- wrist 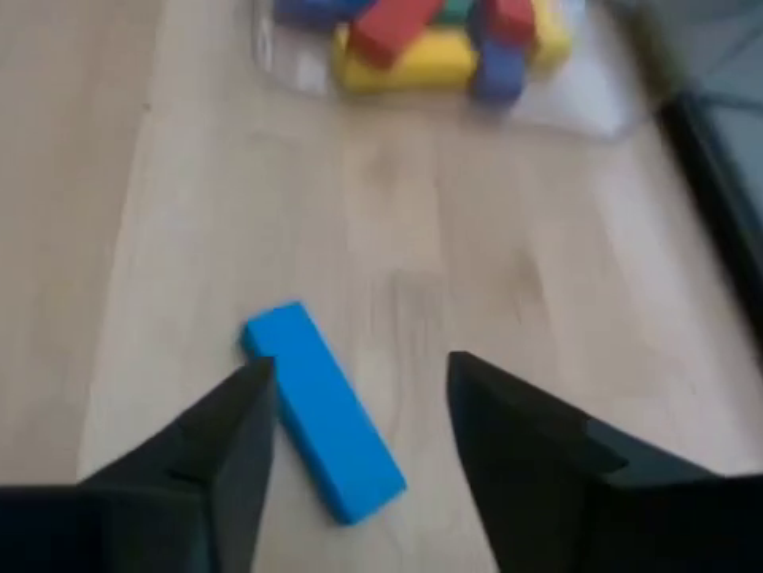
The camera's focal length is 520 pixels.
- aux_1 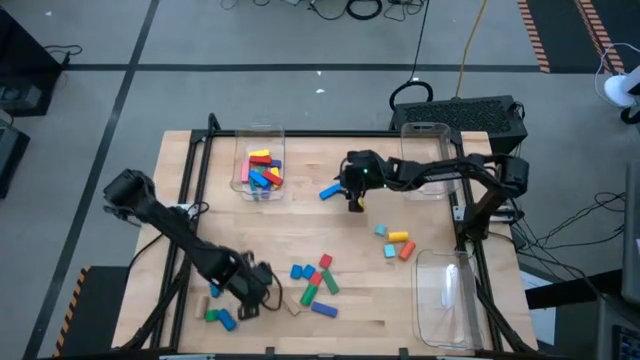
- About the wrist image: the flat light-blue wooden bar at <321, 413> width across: 3 cm
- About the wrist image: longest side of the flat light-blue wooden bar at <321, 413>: 8 cm
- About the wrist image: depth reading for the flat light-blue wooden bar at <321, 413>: 18 cm
